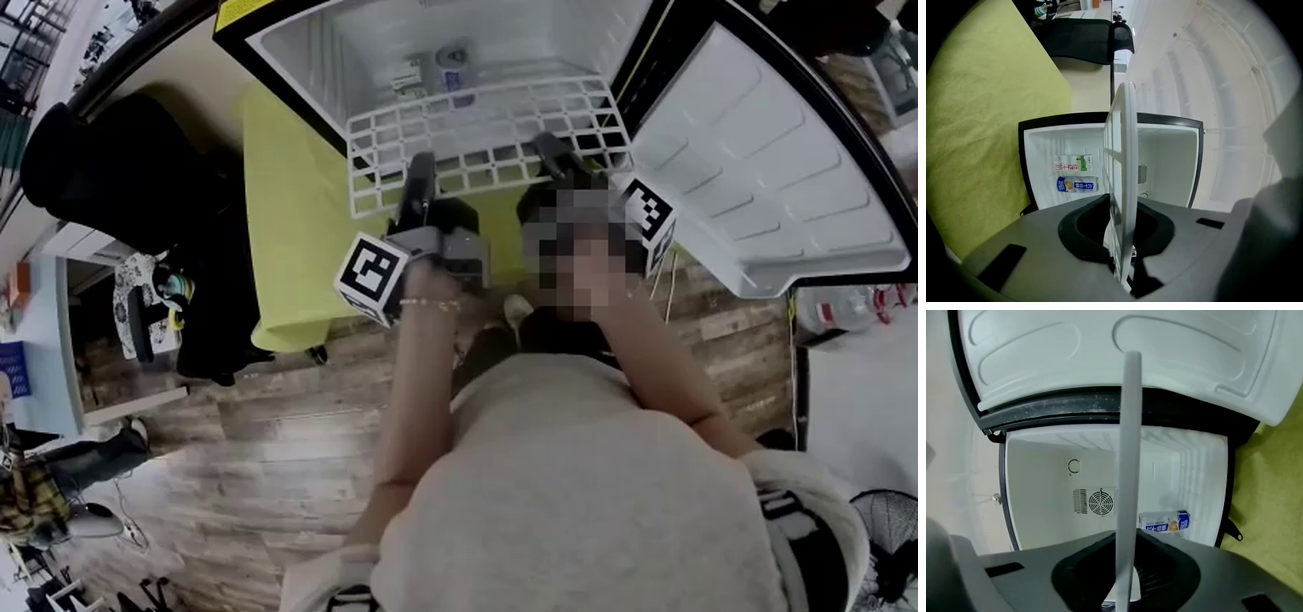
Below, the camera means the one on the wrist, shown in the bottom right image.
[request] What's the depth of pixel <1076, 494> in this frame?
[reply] about 38.4 centimetres
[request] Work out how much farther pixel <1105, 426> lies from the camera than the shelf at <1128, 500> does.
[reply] about 10.9 centimetres
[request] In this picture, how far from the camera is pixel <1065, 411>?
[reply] about 12.3 centimetres
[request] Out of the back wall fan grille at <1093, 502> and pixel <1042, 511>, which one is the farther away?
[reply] the back wall fan grille at <1093, 502>
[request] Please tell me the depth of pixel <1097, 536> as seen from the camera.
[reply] about 8.5 centimetres
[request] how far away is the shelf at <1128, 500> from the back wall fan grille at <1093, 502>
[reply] about 34.5 centimetres
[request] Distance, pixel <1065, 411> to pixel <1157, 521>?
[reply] about 28.1 centimetres
